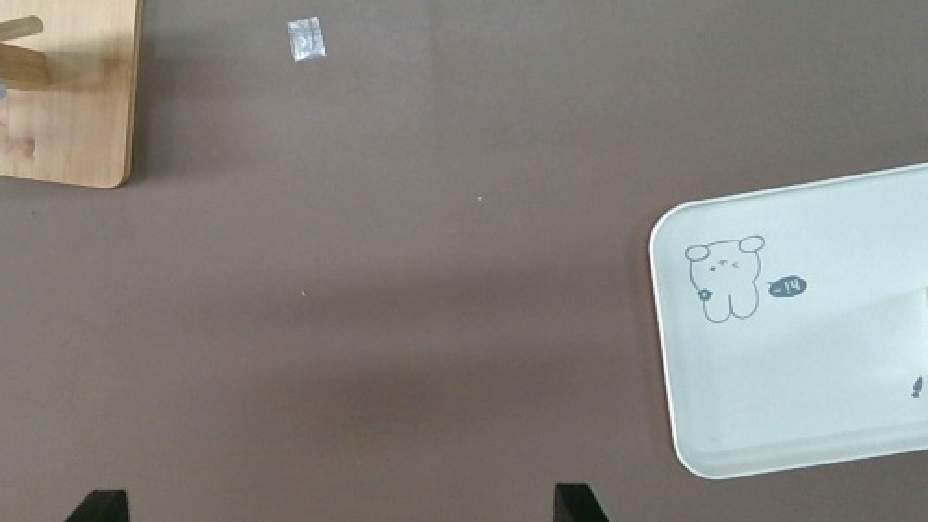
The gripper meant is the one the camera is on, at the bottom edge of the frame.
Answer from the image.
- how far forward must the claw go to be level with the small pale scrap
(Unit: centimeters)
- about 38.3 centimeters
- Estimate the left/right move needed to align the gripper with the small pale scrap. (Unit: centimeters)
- left 5.4 centimeters
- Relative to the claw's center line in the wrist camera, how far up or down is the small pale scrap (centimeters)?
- up 17.3 centimeters
